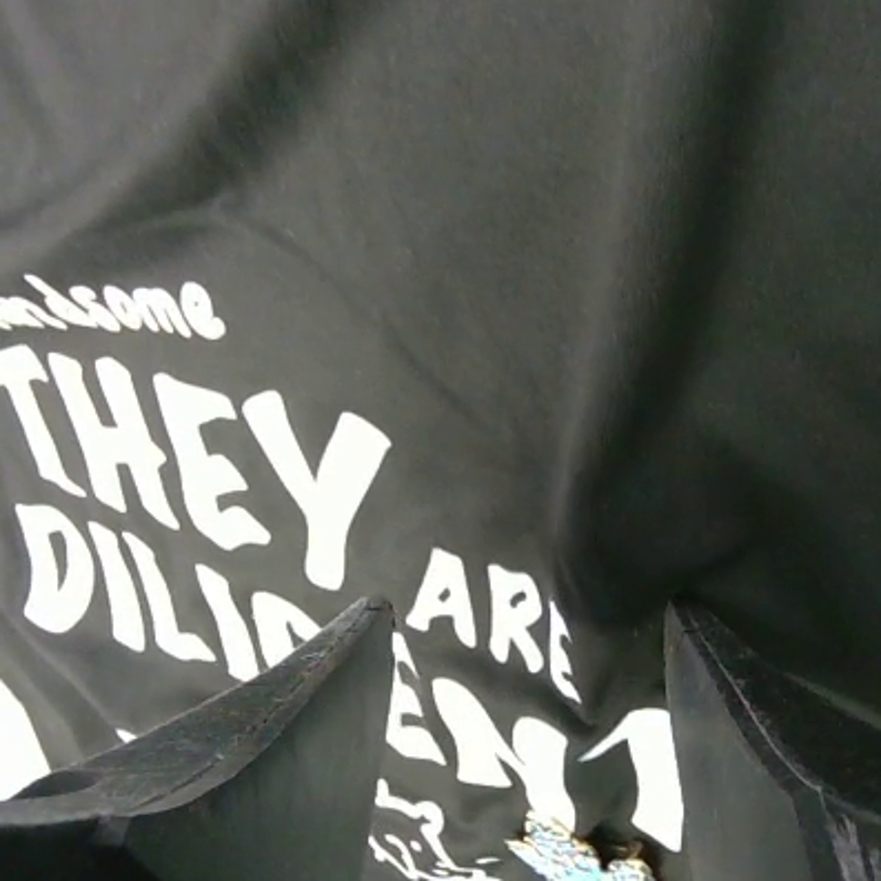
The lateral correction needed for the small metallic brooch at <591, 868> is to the right.
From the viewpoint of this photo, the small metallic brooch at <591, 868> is 19.3 centimetres away.
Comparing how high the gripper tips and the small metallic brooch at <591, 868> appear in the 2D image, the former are higher.
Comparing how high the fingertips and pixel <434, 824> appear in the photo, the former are higher.
